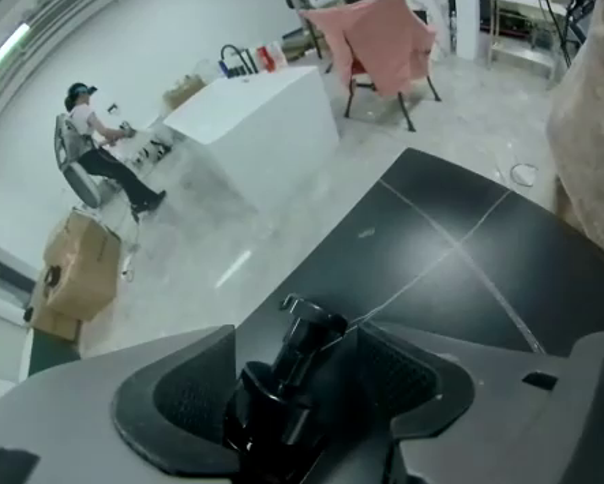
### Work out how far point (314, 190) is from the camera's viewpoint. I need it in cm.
About 126.5 centimeters.

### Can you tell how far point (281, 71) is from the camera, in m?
About 1.049 meters.

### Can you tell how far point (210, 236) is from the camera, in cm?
About 137.3 centimeters.

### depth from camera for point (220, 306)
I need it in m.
About 1.089 meters.

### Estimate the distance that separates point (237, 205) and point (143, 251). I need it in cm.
About 103.6 centimeters.

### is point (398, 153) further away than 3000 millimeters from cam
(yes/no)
No.

